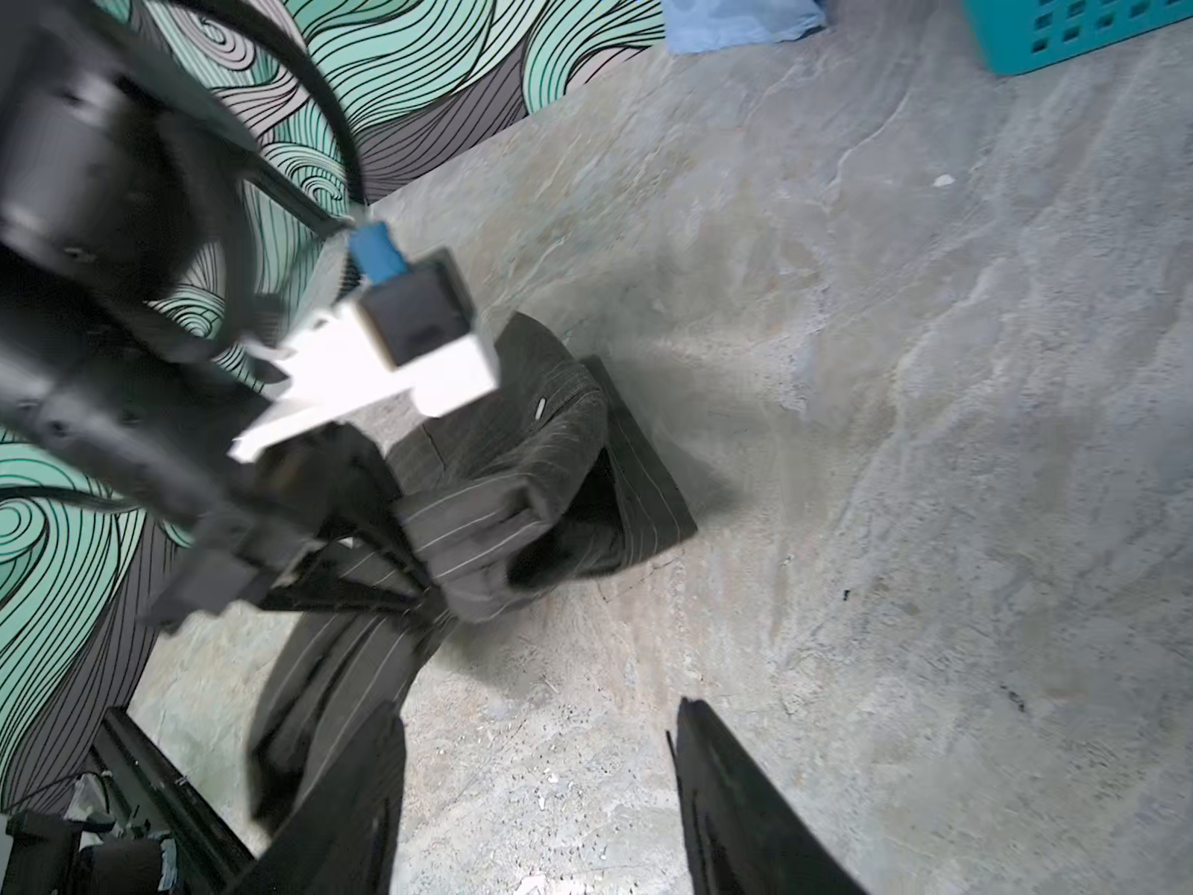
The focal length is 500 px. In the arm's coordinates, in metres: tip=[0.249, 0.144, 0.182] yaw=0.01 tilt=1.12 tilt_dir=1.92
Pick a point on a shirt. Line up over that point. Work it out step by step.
Shirt: pixel (499, 497)
Going straight down, the gripper lands at: (759, 748)
Error right in the picture ≈ -0.050 m
Error up in the picture ≈ 0.080 m
Picture right, in the arm's axes = (cos(yaw), sin(yaw)) = (cos(0.01), sin(0.01)) = (1.000, 0.010)
Picture up, in the arm's axes = (-sin(yaw), cos(yaw)) = (-0.010, 1.000)
Move = error right × picture right + error up × picture up = -0.050 × (1.000, 0.010) + 0.080 × (-0.010, 1.000) = (-0.051, 0.080) m
New position = tip + move = (0.249, 0.144) + (-0.051, 0.080) = (0.198, 0.224) m
Distance to move = √((-0.051)² + 0.080²) = 0.095 m
Already lined up (within 0.02 m)? 0.095 ≥ 0.02, so no
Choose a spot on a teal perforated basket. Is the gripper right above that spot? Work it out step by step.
Teal perforated basket: pixel (1103, 33)
Going straight down, the gripper lands at: (759, 748)
Error right in the picture ≈ 0.226 m
Error up in the picture ≈ 0.269 m
Picture right, in the arm's axes = (cos(yaw), sin(yaw)) = (cos(0.01), sin(0.01)) = (1.000, 0.010)
Picture up, in the arm's axes = (-sin(yaw), cos(yaw)) = (-0.010, 1.000)
Move = error right × picture right + error up × picture up = 0.226 × (1.000, 0.010) + 0.269 × (-0.010, 1.000) = (0.223, 0.271) m
New position = tip + move = (0.249, 0.144) + (0.223, 0.271) = (0.472, 0.415) m
Distance to move = √(0.223² + 0.271²) = 0.351 m
Lined up (within 0.02 m)? 0.351 ≥ 0.02, so no
